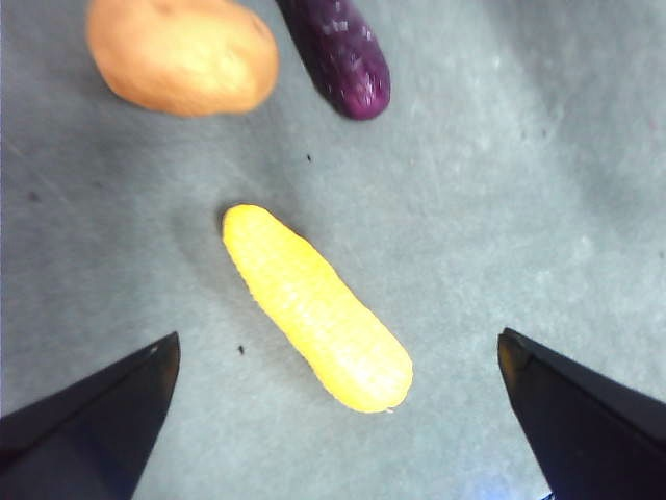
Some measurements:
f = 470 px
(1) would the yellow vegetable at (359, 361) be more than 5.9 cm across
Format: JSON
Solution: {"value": false}
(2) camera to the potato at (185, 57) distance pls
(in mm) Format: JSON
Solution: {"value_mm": 215}
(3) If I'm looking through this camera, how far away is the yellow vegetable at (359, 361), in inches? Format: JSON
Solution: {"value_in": 9.2}
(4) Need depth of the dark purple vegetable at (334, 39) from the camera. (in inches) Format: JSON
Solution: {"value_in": 10.7}
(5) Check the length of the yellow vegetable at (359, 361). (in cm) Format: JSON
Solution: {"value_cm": 13.0}
